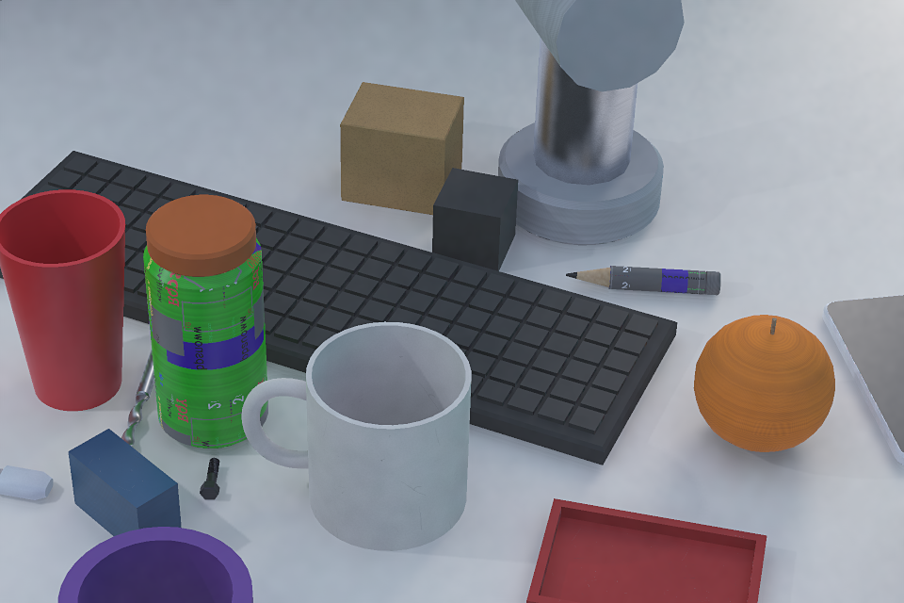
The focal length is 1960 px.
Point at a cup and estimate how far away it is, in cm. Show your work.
Pixel: (67, 296)
Edges: (62, 189), (62, 410)
Apparent size = 410 - 189 = 221 px
Physical size ≈ 12.9 cm
Depth = focal length · physical size / apparent size = 1960 · 12.9 / 221 = 114.4 cm
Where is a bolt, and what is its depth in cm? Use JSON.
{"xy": [210, 483], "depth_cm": 108.5}
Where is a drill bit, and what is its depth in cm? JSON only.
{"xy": [140, 400], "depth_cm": 114.1}
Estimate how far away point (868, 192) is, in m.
1.34
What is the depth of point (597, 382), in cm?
115.0
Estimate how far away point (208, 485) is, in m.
1.08
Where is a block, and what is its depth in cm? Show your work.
Pixel: (475, 218)
Edges: (466, 261), (482, 174)
Apparent size = √((482 - 466)² + (261 - 174)²) = 88 px
Physical size ≈ 5.8 cm
Depth = focal length · physical size / apparent size = 1960 · 5.8 / 88 = 129.2 cm
